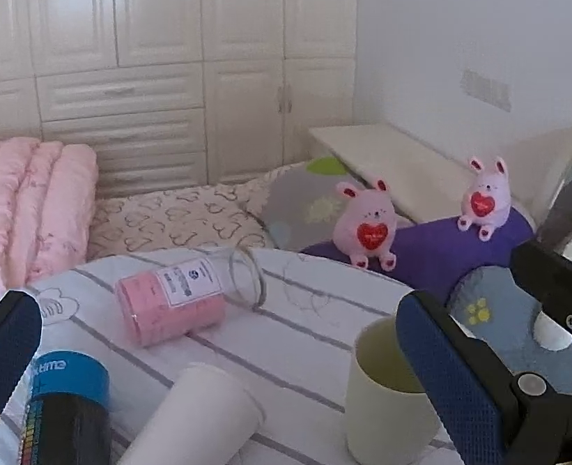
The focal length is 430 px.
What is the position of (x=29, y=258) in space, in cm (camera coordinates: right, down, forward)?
(-56.7, 7.4, 84.2)

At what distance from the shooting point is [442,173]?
1.421 m

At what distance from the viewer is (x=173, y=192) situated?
1.618 meters

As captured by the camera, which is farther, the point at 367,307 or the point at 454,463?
the point at 367,307

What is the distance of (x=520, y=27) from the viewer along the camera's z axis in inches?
42.13

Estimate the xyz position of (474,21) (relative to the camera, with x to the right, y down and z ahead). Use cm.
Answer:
(68.0, -68.4, 124.8)

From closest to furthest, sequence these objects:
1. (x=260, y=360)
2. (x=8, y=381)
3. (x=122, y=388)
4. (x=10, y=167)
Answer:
1. (x=8, y=381)
2. (x=122, y=388)
3. (x=260, y=360)
4. (x=10, y=167)

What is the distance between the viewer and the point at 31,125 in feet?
5.502

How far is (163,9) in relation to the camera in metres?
1.654

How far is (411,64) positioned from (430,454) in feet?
5.416

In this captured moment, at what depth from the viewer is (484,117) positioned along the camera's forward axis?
132.8 cm

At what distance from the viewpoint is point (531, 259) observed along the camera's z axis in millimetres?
133

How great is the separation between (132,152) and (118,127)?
13.9 cm

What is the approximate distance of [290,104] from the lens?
6.766 ft

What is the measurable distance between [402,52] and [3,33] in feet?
5.834

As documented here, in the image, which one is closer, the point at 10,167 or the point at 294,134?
the point at 10,167

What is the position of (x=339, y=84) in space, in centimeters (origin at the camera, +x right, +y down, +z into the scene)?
(28.9, -74.0, 209.4)

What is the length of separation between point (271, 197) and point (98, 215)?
0.624m

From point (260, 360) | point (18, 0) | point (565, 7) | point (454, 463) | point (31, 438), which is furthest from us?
point (18, 0)

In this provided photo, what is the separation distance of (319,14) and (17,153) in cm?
149.9

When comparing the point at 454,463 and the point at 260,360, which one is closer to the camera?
the point at 454,463

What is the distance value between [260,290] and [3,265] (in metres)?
0.646

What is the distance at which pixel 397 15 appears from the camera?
5.387 ft
